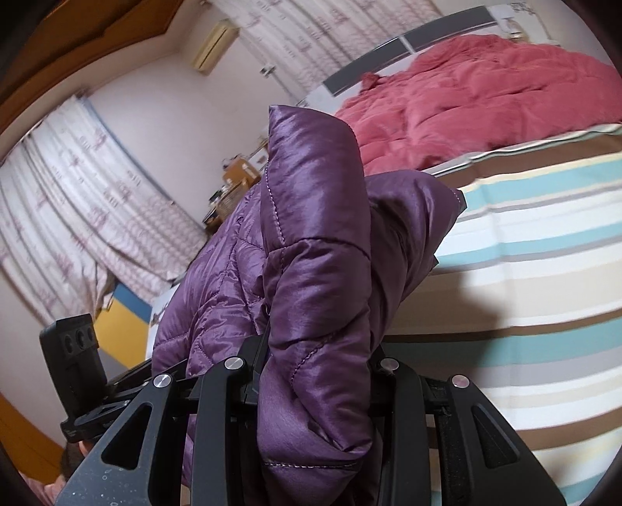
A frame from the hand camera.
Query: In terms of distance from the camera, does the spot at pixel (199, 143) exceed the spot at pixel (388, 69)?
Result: Yes
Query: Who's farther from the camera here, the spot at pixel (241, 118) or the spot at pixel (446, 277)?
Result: The spot at pixel (241, 118)
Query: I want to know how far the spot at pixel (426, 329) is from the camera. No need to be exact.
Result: 19 cm
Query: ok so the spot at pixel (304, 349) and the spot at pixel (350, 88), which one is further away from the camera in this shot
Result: The spot at pixel (350, 88)
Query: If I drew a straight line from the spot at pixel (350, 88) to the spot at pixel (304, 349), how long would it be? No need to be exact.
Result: 241 cm
